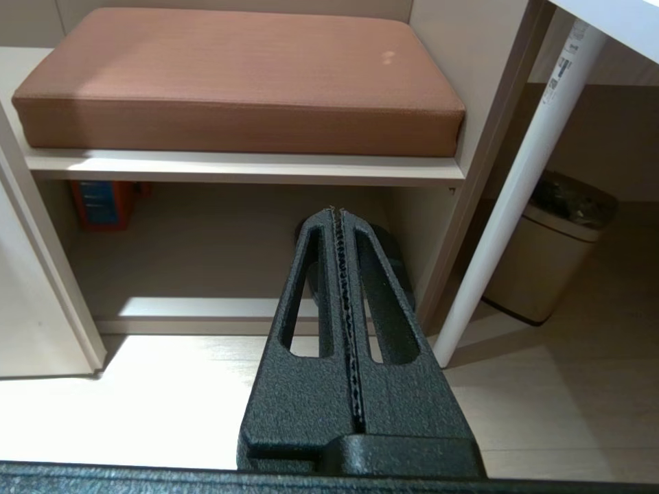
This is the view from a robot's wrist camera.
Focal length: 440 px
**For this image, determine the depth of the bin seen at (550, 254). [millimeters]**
Approx. 948 millimetres

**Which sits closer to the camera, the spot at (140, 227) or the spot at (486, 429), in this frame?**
The spot at (486, 429)

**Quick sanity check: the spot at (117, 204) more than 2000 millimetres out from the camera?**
No

